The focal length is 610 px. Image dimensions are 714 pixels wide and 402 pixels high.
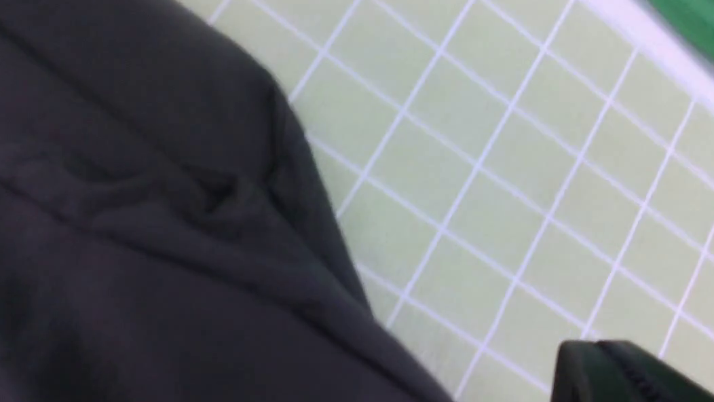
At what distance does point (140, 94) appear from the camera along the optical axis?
0.865 ft

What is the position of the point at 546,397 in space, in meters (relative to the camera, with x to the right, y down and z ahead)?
(0.095, 0.099, 0.305)

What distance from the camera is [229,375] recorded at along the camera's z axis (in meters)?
0.26

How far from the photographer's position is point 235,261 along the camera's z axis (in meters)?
0.27

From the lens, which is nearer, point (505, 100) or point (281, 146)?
point (281, 146)

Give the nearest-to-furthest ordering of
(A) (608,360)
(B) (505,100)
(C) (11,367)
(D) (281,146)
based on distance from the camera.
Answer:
(A) (608,360) → (C) (11,367) → (D) (281,146) → (B) (505,100)

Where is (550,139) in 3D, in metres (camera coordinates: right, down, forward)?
(0.102, -0.032, 0.324)

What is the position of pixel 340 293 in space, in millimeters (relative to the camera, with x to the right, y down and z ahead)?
(-8, 42, 280)

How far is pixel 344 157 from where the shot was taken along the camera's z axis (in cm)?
29.0

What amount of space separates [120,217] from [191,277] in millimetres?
38

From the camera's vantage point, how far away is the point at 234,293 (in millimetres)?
267

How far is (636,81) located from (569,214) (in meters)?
0.09

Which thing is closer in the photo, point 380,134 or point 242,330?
point 242,330

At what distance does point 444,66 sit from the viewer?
311 mm

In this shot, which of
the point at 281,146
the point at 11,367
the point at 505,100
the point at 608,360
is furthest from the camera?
the point at 505,100

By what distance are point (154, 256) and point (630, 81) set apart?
267 mm

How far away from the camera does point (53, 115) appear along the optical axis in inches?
9.93

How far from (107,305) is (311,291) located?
3.31 inches

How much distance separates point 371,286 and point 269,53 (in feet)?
0.38

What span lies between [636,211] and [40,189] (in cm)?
29.0

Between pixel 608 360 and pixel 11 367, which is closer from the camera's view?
pixel 608 360

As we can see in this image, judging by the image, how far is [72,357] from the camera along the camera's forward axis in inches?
9.71

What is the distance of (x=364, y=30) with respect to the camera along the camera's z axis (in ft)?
0.99
